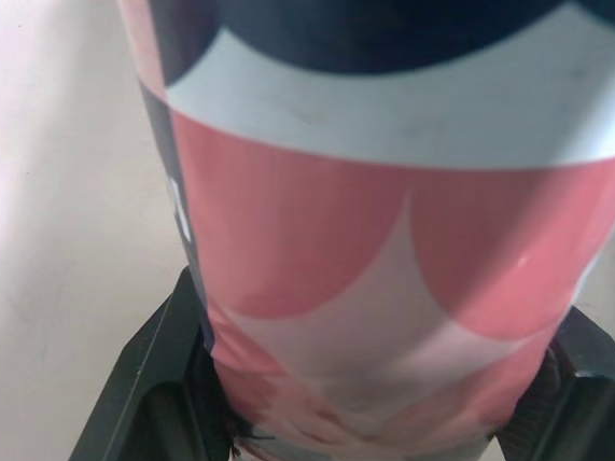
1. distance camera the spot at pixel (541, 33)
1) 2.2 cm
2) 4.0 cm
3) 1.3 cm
2)
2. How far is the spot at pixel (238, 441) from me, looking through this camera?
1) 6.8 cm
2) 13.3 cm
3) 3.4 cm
1)
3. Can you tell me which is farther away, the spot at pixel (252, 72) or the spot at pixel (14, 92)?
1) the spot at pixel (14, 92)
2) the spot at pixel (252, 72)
1)
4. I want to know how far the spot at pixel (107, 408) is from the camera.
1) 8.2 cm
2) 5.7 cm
2)
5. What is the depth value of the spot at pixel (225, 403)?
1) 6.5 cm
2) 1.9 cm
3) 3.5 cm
1)
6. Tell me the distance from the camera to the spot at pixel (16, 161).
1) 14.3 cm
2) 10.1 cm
1)
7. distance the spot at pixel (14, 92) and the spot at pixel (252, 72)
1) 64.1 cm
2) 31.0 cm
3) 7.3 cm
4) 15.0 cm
4)
